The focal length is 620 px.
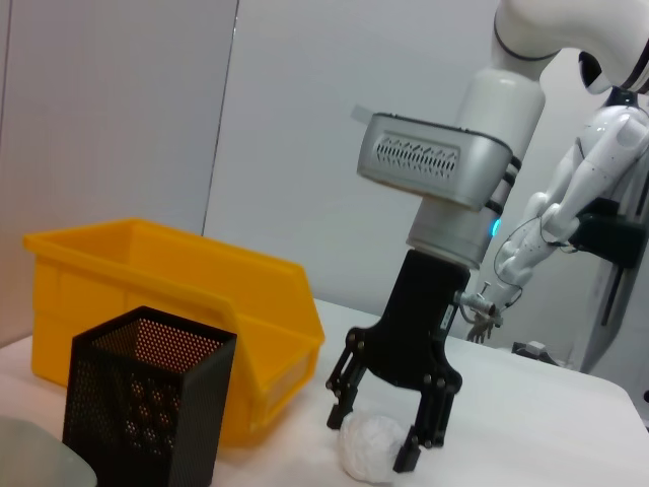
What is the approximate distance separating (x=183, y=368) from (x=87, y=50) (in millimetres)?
335

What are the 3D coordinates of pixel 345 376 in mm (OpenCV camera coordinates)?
(21, 100, 473)

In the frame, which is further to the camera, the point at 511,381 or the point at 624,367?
the point at 624,367

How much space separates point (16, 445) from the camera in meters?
0.344

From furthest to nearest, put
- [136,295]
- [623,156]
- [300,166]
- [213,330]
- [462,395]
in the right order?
[623,156]
[300,166]
[462,395]
[136,295]
[213,330]

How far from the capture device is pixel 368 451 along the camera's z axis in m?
0.455

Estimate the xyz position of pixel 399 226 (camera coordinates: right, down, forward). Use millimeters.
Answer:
(114, -28, 862)

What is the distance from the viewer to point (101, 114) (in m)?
0.621

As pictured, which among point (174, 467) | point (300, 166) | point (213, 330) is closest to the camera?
point (174, 467)

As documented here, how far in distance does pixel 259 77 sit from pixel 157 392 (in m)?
0.608

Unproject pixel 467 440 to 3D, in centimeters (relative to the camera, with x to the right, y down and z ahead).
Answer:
(13.5, 17.4, 55.7)

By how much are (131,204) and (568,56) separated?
85.68 inches

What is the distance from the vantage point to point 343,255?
34.80 inches

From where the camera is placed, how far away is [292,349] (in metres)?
0.557

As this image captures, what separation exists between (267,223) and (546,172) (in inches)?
74.76

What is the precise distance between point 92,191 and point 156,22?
199 mm

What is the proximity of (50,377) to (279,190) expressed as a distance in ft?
1.475

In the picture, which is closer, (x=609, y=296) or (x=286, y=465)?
(x=286, y=465)

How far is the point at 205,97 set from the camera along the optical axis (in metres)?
0.826

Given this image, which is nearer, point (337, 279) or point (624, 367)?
point (337, 279)

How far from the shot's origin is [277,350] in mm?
562

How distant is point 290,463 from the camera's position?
0.469 meters

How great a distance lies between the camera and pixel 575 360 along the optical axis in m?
2.100
